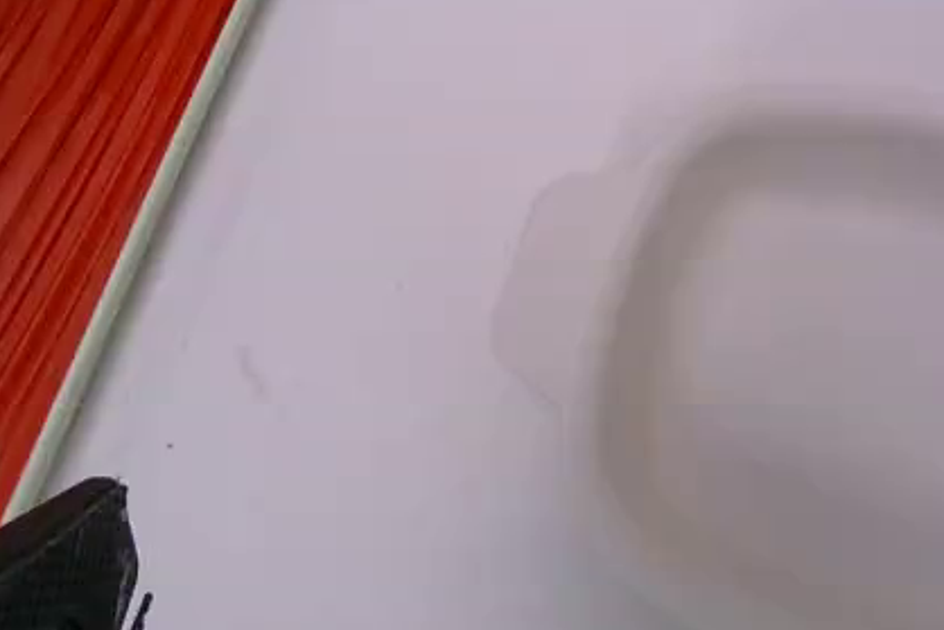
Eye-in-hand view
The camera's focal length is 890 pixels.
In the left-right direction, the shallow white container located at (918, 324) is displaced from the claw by 4 inches right.
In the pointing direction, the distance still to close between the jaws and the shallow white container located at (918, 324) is 6 inches.
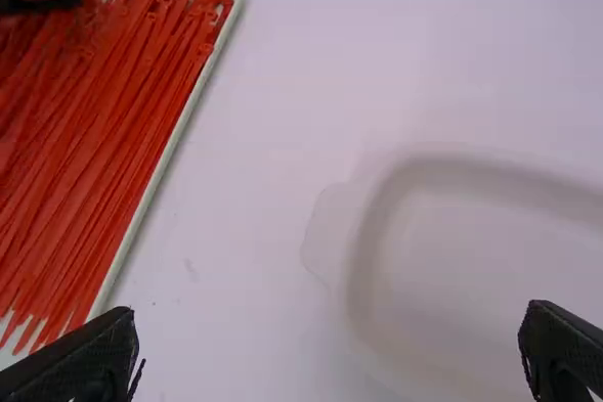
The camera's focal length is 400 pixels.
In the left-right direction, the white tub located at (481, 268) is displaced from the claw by 4 inches right.
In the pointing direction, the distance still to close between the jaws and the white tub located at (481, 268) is 5 inches.
